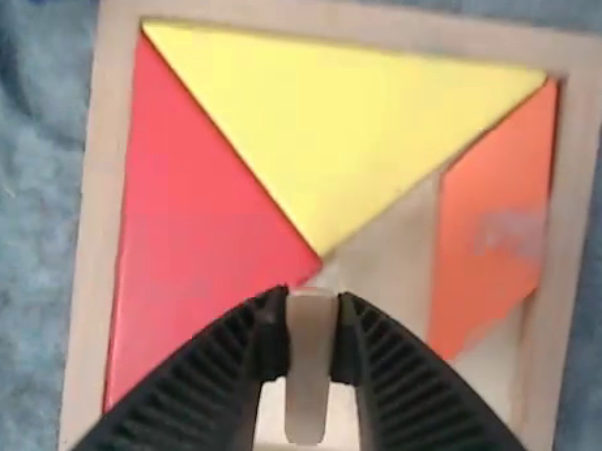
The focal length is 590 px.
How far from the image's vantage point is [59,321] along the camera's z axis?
0.519 feet

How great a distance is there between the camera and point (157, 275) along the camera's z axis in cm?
14.6

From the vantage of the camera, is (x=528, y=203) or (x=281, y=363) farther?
(x=528, y=203)

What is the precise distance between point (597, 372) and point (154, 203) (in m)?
0.120

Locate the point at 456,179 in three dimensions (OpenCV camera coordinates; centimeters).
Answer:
(3.8, -1.1, 14.1)

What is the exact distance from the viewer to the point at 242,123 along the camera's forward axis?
14.2 cm

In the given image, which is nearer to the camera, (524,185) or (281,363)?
(281,363)

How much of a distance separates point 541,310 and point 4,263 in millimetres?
136

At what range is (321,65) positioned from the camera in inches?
5.51

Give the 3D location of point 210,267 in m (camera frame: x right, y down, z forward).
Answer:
(-0.022, 0.010, 0.145)

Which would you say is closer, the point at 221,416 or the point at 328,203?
the point at 221,416

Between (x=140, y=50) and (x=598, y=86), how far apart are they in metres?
0.109

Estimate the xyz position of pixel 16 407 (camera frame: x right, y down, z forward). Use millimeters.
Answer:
(-74, 47, 161)

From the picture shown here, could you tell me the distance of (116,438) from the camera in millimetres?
86

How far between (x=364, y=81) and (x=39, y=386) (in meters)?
0.114

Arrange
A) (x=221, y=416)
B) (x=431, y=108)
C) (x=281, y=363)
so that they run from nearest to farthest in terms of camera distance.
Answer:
(x=221, y=416)
(x=281, y=363)
(x=431, y=108)

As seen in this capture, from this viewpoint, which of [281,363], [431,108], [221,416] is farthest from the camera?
[431,108]

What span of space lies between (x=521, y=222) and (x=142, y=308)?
0.094 metres

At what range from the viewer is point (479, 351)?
5.98 inches

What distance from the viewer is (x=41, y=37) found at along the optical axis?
15.1 centimetres

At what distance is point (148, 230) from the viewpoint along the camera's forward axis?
0.145 metres

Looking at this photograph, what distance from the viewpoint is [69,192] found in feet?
0.507

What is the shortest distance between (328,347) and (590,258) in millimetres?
75
